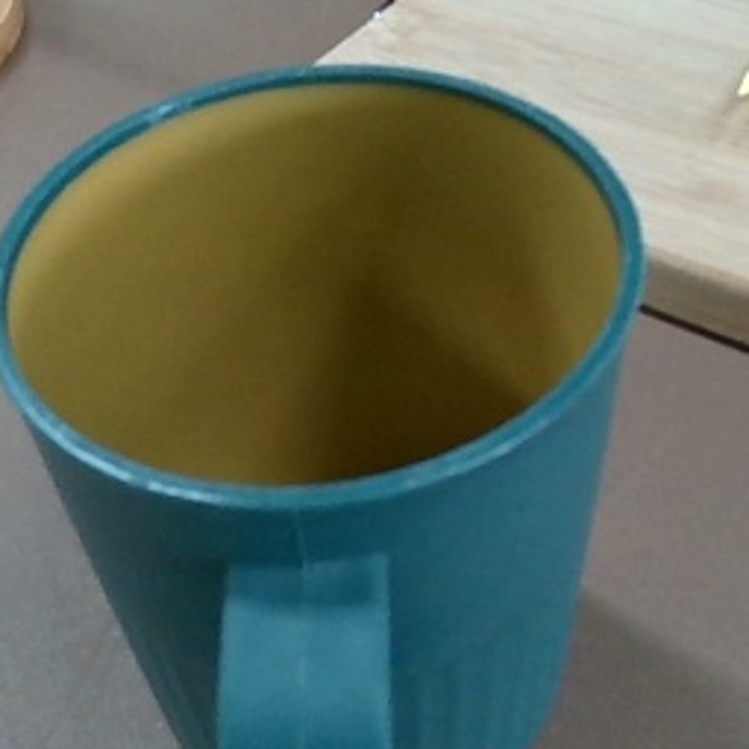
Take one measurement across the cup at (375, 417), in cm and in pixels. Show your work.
Actual size ≈ 11.5 cm
Edge pixels: (217, 86), (532, 743)
Size in the image = sqrt((532 - 217)^2 + (743 - 86)^2) = 729 px
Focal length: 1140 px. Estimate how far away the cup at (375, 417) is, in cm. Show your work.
Distance from the camera = focal length * actual size / size in the image = 1140 * 11.5 / 729 = 18.0 cm
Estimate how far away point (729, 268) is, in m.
0.254
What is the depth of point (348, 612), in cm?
12.2
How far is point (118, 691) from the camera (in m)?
0.213
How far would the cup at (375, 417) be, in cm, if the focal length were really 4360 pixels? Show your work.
Distance from the camera = focal length * actual size / size in the image = 4360 * 11.5 / 729 = 68.8 cm
